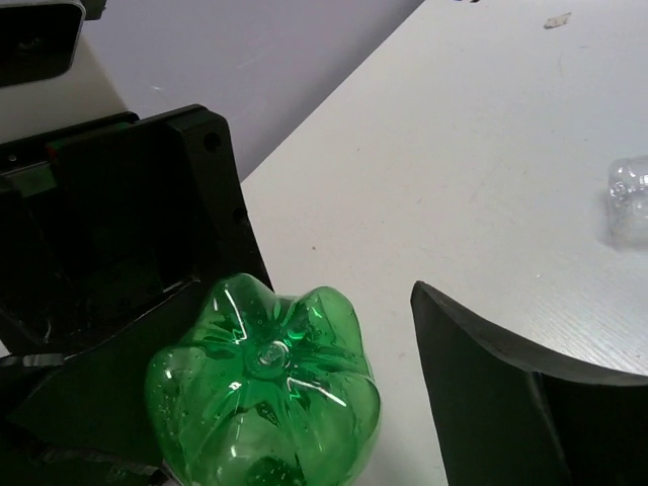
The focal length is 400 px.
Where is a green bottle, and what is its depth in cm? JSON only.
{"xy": [264, 399], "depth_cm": 9.3}
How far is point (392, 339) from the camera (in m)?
0.417
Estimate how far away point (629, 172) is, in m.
0.371
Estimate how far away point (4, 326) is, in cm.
12.9
